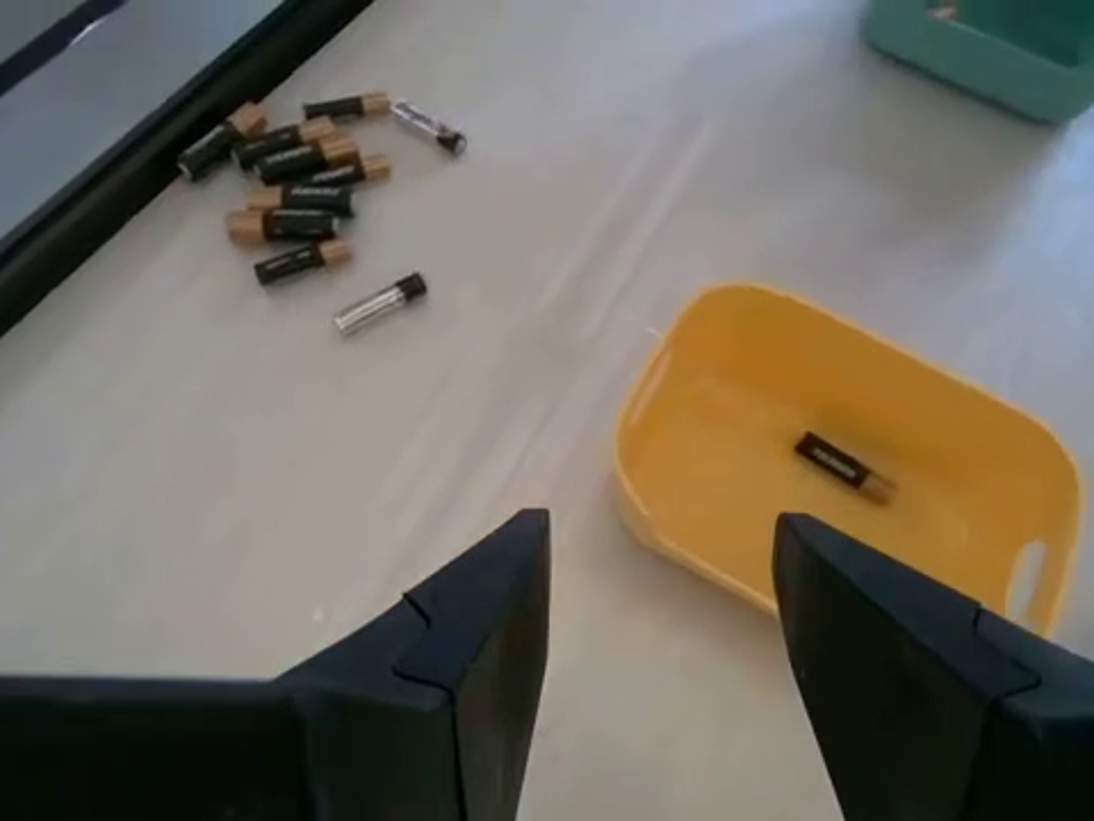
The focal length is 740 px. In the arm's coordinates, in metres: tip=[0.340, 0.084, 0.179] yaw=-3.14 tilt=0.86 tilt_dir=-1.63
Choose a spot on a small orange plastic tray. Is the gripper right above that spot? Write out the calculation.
Small orange plastic tray: at (766, 372)
Spot straight below the gripper: (568, 712)
Gap right in the image ≈ 0.081 m
Gap up in the image ≈ 0.132 m
Image right, in the arm's axes = (cos(yaw), sin(yaw)) = (cos(-3.14), sin(-3.14)) = (-1.000, -0.002)
Image up, in the arm's axes = (-sin(yaw), cos(yaw)) = (0.002, -1.000)
Move = gap right × image right + gap up × image up = 0.081 × (-1.000, -0.002) + 0.132 × (0.002, -1.000) = (-0.081, -0.132) m
Target = tip + move = (0.340, 0.084) + (-0.081, -0.132) = (0.259, -0.048) m
Length of the move = √((-0.081)² + (-0.132)²) = 0.155 m
Lined up (within 0.02 m)? 0.155 ≥ 0.02, so no
